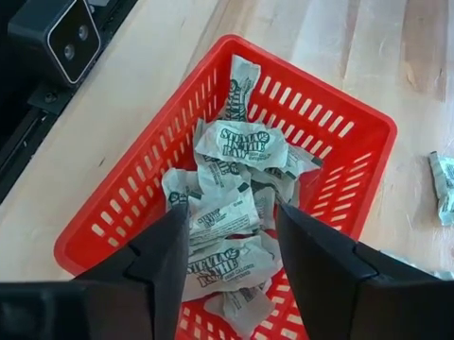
In the plane normal to the approach direction, the tool must move to align with the red basket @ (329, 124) by 6.2 centimetres right and 1.5 centimetres up.
For the fingertips to be even with the red basket, the arm must advance 9.1 centimetres.
Counting only the direction the gripper points, the packet @ (446, 166) is ahead of the jaw tips by 11.5 centimetres.
